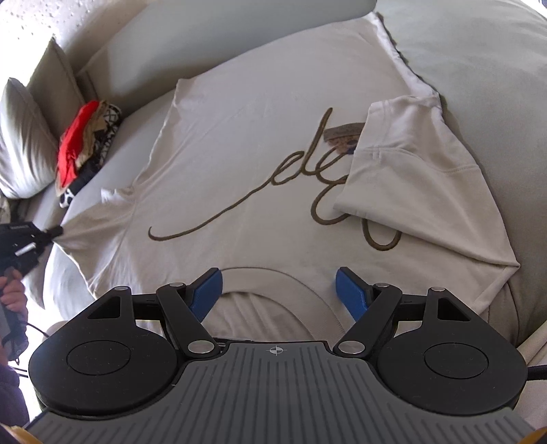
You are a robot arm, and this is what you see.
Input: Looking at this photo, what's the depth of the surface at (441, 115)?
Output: Approximately 0.197 m
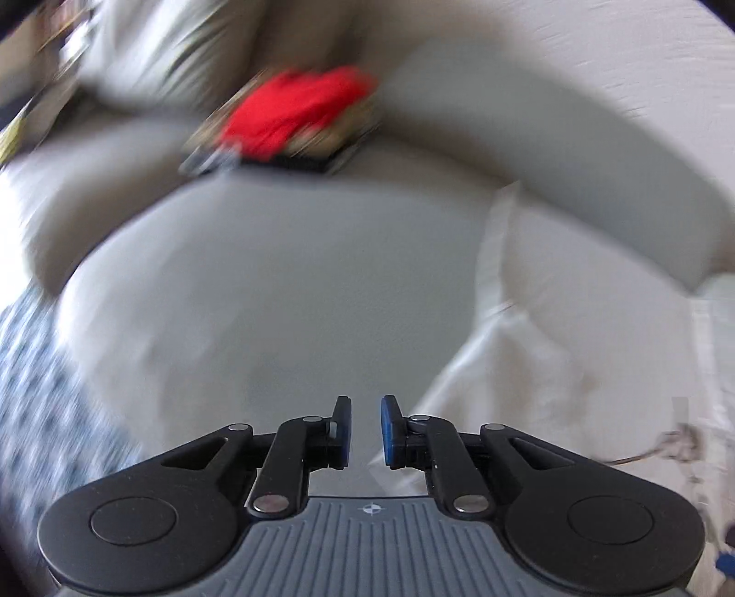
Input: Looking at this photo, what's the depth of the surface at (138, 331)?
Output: Approximately 0.202 m
